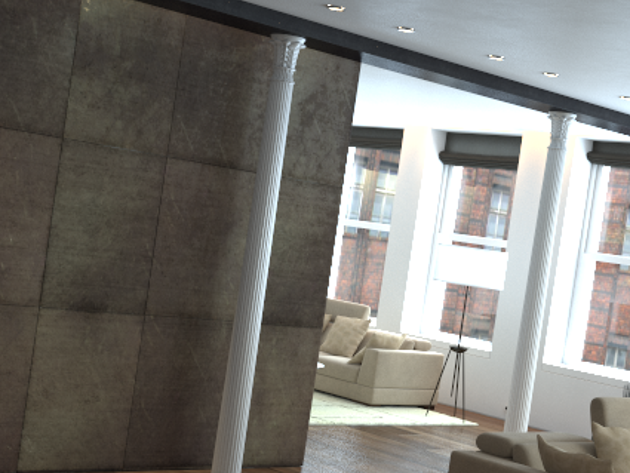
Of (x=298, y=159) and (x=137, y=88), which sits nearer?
(x=137, y=88)

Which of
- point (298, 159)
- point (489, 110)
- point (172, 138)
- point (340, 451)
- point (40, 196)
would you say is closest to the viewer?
point (40, 196)

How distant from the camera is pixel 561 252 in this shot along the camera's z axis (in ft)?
43.6

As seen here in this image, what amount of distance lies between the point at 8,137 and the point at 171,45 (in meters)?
1.26

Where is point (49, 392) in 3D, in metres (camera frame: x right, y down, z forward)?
(-1.59, 0.93, 7.90)

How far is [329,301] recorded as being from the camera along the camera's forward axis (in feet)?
48.0

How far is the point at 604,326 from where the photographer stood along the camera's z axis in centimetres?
1319

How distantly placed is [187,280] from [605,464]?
3097 millimetres

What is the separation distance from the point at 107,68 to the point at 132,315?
153 centimetres

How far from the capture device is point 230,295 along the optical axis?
344 inches

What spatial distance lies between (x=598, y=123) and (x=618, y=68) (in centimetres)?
246

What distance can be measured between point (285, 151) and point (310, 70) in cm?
59

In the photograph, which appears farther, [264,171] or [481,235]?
[481,235]

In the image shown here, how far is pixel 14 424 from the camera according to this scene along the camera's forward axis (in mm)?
7763

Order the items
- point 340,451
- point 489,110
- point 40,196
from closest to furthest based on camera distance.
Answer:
point 40,196 → point 340,451 → point 489,110

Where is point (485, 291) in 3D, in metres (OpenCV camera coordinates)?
(1.87, 0.60, 14.38)

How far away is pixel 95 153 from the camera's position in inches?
313

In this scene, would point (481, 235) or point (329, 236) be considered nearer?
point (329, 236)

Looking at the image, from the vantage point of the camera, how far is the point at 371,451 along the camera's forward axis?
1042 cm

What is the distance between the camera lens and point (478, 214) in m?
14.6

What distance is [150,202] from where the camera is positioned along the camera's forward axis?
8246mm

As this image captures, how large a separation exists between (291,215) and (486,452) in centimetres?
246

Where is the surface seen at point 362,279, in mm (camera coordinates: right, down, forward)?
(573, 519, 15809)
